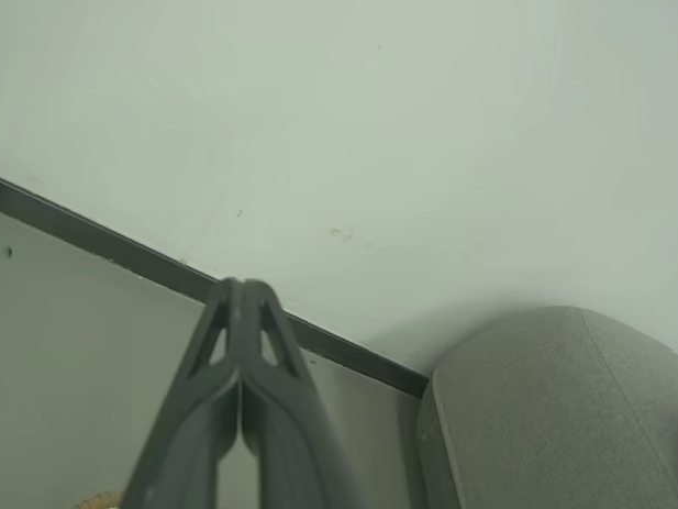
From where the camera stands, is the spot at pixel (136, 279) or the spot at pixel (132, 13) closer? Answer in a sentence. Between the spot at pixel (136, 279) and the spot at pixel (132, 13), the one more in the foreground is the spot at pixel (132, 13).
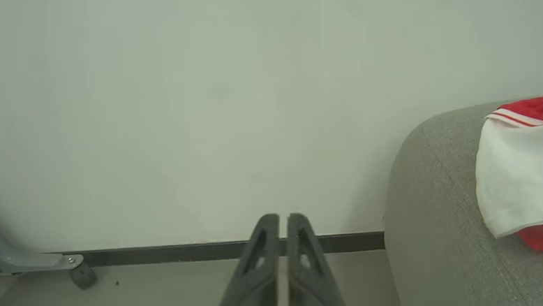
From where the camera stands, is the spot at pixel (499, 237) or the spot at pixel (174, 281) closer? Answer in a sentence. Between the spot at pixel (499, 237) and the spot at pixel (174, 281), the one more in the foreground is the spot at pixel (499, 237).
